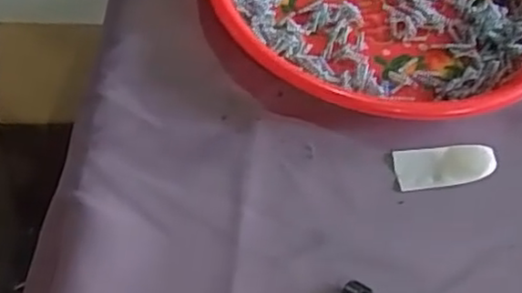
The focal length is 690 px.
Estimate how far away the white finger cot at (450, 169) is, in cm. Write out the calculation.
Endpoints: (393, 171), (496, 161)
Physical size ≈ 6.0 cm
Size in the image = sqrt((496 - 393)^2 + (171 - 161)^2) = 103 px
Depth = focal length * physical size / size in the image = 690 * 6.0 / 103 = 40.2 cm
